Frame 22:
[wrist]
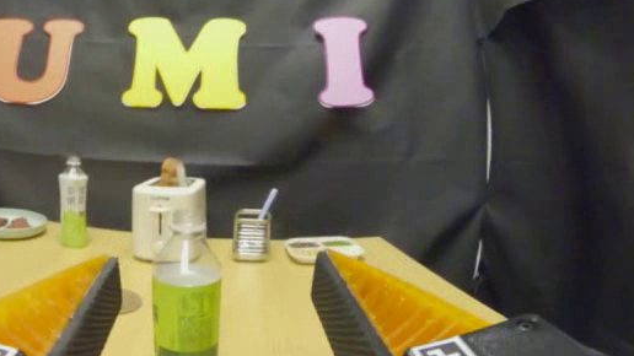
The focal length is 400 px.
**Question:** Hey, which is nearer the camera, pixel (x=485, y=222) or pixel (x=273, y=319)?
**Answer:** Pixel (x=273, y=319).

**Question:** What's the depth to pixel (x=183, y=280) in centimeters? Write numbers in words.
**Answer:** Thirty centimetres.

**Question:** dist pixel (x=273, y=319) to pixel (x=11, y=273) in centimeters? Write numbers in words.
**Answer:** Forty-three centimetres.

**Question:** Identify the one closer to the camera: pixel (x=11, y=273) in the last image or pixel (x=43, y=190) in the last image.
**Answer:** Pixel (x=11, y=273) in the last image.

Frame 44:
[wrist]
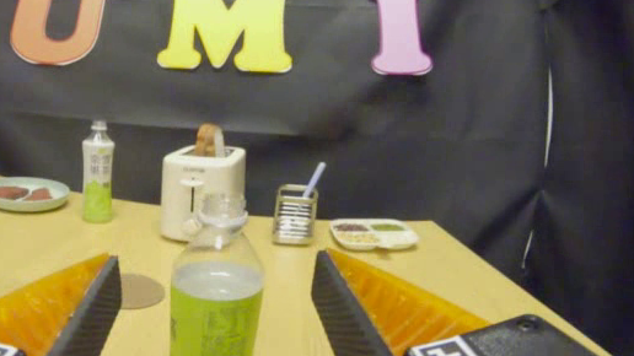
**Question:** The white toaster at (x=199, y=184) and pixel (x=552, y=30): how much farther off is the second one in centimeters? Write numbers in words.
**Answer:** Twenty-two centimetres.

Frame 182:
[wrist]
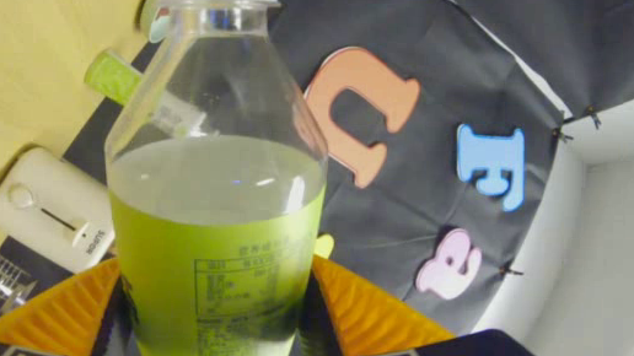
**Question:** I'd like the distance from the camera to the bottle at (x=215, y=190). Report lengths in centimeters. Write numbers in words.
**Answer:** Nine centimetres.

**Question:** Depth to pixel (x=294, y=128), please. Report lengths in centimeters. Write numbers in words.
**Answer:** Ten centimetres.

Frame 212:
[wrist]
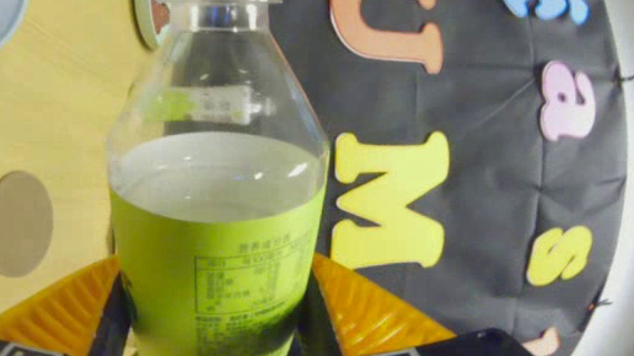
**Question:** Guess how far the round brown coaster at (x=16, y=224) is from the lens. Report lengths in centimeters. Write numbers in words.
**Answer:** Twenty-two centimetres.

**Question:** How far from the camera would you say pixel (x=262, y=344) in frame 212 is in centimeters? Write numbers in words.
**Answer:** Eleven centimetres.

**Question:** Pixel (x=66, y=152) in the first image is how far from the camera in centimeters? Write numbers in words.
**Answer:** Ninety-two centimetres.

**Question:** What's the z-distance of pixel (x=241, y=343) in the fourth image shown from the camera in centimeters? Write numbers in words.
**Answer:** Eleven centimetres.

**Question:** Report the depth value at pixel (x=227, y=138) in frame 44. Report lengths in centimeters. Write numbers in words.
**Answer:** Ninety-three centimetres.

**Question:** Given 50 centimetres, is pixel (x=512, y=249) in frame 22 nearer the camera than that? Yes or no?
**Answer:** No.

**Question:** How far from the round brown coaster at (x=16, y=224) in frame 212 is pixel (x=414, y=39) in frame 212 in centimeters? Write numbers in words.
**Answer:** Eighty-six centimetres.

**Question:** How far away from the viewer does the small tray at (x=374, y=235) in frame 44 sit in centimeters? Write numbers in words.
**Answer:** Seventy-one centimetres.

